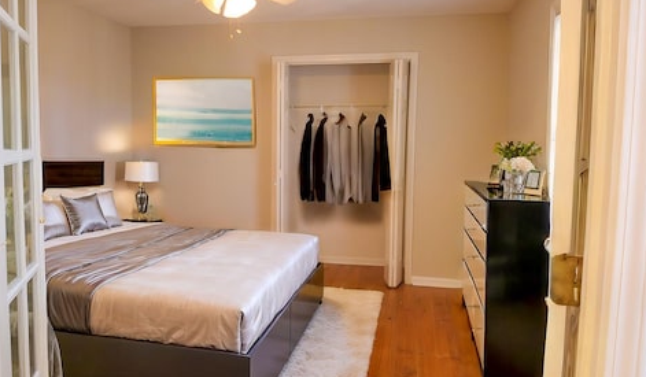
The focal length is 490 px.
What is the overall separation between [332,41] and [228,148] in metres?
1.56

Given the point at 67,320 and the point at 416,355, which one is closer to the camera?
the point at 67,320

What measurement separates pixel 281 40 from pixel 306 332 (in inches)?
118

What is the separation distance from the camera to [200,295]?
226 centimetres

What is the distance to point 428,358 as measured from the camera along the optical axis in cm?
307

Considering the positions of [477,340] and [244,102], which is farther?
[244,102]

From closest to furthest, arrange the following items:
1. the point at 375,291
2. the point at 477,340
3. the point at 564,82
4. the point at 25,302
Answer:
the point at 564,82, the point at 25,302, the point at 477,340, the point at 375,291

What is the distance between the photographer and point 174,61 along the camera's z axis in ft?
17.2

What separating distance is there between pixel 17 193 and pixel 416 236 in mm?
4070

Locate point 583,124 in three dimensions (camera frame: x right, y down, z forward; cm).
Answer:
(46, -11, 89)

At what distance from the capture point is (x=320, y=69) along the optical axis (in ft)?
17.5

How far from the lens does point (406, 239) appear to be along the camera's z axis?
486cm

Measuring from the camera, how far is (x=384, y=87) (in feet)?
17.1

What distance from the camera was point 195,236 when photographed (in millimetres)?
3714

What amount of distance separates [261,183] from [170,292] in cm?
299

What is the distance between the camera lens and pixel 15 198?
1.20 metres

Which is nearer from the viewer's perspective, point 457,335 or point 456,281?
point 457,335

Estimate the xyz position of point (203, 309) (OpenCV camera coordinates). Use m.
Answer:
(-0.55, 0.55, 2.20)

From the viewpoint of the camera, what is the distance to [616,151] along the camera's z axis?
763 mm

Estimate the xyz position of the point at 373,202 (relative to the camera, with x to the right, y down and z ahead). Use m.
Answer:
(0.52, 0.15, 5.15)

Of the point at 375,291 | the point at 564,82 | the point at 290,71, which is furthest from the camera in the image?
the point at 290,71

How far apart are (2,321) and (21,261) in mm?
204

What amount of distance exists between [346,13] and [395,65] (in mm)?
687
